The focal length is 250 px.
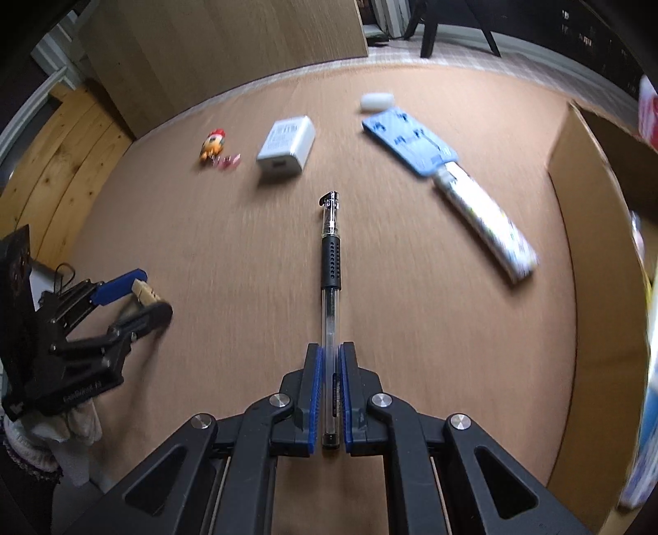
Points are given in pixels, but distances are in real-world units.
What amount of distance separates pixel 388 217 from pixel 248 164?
0.141 metres

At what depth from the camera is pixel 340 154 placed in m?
0.177

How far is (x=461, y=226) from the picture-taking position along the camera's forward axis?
0.133 meters

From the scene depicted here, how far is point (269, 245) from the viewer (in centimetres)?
16.4

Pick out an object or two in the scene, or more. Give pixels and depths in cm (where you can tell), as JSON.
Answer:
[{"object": "white capsule", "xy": [376, 101], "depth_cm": 18.0}, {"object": "patterned lighter", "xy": [485, 222], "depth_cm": 11.9}, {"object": "small toy keychain", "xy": [214, 146], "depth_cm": 21.6}, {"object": "clothespin", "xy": [145, 293], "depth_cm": 16.8}, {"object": "blue phone stand", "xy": [411, 142], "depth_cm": 15.6}, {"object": "cardboard box", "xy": [596, 247]}]

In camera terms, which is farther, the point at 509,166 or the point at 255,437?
the point at 509,166

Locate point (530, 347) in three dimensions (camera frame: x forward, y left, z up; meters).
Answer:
(0.099, -0.105, -0.033)

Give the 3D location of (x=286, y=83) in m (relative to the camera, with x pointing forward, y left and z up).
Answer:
(0.255, 0.058, 0.268)

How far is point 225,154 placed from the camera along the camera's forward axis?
0.225m

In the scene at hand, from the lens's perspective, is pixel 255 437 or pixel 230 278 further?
pixel 230 278

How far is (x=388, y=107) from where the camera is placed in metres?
0.179

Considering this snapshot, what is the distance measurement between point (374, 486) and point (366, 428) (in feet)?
0.215

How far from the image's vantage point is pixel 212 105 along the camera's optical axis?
30.2 cm

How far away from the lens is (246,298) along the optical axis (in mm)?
155

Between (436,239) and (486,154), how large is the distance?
0.091m

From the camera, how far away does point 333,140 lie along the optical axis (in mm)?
185

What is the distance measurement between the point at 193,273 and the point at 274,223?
7.6 cm
